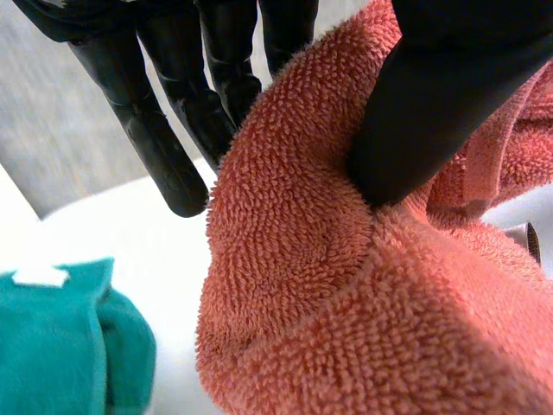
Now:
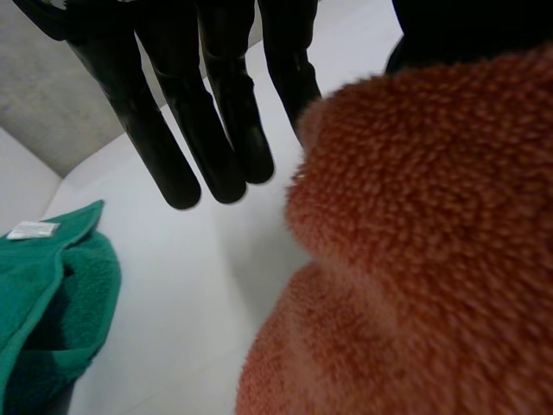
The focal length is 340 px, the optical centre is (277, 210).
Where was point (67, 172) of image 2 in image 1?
[46, 213]
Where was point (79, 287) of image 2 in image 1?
[126, 346]
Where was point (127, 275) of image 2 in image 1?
[162, 338]
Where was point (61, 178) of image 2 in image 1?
[39, 218]
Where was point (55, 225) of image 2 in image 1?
[67, 275]
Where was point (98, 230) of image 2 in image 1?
[113, 287]
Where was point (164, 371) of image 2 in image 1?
out of view
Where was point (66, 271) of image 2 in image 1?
[102, 327]
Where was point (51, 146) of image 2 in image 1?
[40, 186]
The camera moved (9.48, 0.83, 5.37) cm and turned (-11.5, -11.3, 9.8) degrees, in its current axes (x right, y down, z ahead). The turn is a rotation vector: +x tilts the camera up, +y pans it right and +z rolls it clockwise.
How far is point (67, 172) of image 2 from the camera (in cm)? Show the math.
Match in image 1: (46, 213)
Lens distortion: small
Corrected for the turn = (46, 213) rotated by (11.5, 11.3, -9.8) degrees = (130, 178)
Shift in x = 130 - 67 = 63 px
Pixels from centre = 130 - 277 = -147 px
Depth = (focal length × move right - pixels from centre × move ahead) / shift = (340 × 9.48 - (-147) × 5.37) / 63 = (3223.2 - (-789.39)) / 63 = 4012.59 / 63 = 63.7 cm
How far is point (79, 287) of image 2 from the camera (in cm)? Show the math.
Match in image 1: (126, 346)
Lens distortion: small
Corrected for the turn = (126, 346) rotated by (11.5, 11.3, -9.8) degrees = (223, 282)
Shift in x = 223 - 79 = 144 px
Pixels from centre = 223 - 277 = -54 px
Depth = (focal length × move right - pixels from centre × move ahead) / shift = (340 × 9.48 - (-54) × 5.37) / 144 = (3223.2 - (-289.98)) / 144 = 3513.18 / 144 = 24.4 cm
